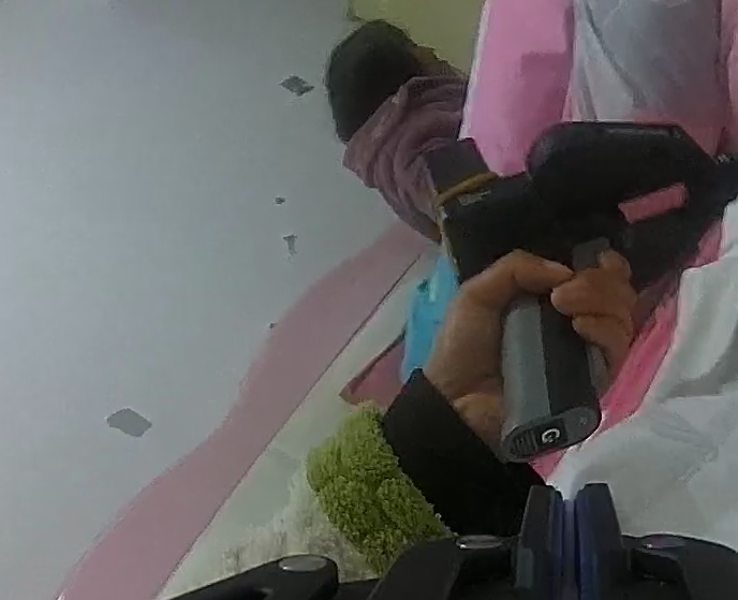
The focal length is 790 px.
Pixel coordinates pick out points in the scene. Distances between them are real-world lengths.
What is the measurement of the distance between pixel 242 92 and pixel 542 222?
2047 mm

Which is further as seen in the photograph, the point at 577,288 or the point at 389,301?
the point at 389,301

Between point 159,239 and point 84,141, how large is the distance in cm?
41.8

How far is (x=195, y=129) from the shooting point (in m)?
2.146

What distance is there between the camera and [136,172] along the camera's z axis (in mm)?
2001

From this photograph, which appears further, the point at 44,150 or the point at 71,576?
the point at 44,150

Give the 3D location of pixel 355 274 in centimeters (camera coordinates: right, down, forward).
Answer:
(-3.1, -5.9, 184.8)

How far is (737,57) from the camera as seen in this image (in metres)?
0.610

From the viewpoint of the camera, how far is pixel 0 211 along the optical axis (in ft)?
5.988

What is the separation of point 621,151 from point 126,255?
1618 millimetres

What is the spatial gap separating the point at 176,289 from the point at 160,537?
0.604m

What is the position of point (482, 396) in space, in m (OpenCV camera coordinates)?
(0.055, 0.047, 0.387)

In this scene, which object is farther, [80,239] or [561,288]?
[80,239]

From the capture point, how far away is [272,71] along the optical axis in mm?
2382

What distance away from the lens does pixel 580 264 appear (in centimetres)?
38.4

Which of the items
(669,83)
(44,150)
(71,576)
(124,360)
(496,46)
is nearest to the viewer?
(669,83)

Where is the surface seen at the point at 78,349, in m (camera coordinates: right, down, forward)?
(-0.630, 0.100, 1.644)

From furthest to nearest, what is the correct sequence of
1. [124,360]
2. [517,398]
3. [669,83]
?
1. [124,360]
2. [669,83]
3. [517,398]

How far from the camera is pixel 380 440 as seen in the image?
0.396 metres

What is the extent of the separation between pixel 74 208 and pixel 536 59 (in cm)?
140.7

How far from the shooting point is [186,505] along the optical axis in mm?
1435

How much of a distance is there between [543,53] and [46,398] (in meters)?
1.223

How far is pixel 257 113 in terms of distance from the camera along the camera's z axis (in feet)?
7.375
